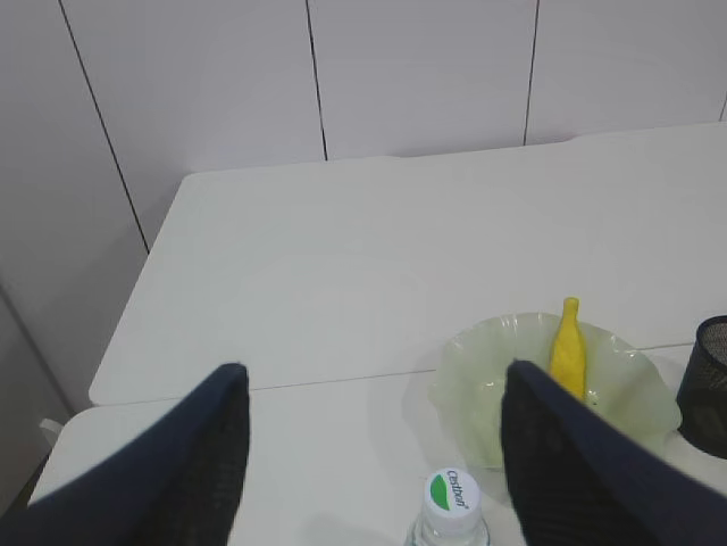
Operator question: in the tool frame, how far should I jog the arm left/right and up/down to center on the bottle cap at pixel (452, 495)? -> 4.5 cm right, 15.8 cm down
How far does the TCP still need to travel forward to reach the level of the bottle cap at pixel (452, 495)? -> approx. 13.7 cm
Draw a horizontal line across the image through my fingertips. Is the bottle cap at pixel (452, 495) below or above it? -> below
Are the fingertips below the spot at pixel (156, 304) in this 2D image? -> yes
